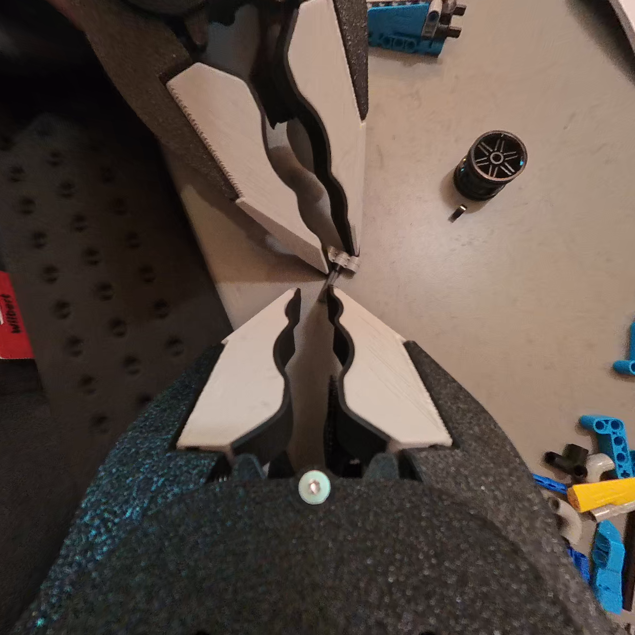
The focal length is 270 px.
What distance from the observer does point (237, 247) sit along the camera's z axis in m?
0.164

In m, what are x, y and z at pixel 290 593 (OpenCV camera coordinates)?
(-0.004, 0.041, 0.039)

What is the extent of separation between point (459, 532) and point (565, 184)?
0.691 ft

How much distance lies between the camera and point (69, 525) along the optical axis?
132mm

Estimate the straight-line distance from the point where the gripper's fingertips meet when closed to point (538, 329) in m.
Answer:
0.130

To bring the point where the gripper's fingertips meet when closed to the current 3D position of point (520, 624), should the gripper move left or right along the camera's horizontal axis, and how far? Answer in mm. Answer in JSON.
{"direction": "right", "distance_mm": 29}

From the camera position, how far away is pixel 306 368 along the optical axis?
15.4cm

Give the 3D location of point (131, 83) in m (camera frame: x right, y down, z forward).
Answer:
(-0.058, -0.073, 0.083)

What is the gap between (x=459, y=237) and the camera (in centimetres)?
16.2

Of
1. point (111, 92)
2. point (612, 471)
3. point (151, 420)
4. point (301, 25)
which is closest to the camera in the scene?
point (151, 420)

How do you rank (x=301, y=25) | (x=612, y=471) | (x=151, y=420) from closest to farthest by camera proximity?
(x=151, y=420)
(x=301, y=25)
(x=612, y=471)

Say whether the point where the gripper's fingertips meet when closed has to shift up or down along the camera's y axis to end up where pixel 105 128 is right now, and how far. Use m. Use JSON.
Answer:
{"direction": "up", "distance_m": 0.095}

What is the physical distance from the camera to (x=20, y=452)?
0.131 meters

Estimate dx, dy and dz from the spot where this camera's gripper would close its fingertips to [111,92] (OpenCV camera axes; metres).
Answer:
(-0.123, -0.121, 0.009)

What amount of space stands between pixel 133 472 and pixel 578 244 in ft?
0.765

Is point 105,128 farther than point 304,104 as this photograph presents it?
Yes

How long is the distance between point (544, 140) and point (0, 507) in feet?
1.147

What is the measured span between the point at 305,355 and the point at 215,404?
8.5 centimetres

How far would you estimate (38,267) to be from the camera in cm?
14.4

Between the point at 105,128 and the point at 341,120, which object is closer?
the point at 341,120

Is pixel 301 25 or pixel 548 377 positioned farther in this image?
pixel 548 377

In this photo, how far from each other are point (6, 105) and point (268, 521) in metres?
0.260

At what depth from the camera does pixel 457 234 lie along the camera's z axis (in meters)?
0.162

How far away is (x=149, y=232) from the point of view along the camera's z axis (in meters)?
0.147

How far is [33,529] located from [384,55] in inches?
13.03

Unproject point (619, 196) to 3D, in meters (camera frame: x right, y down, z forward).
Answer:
(0.183, -0.073, 0.161)

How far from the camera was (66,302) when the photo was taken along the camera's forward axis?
14.1 centimetres
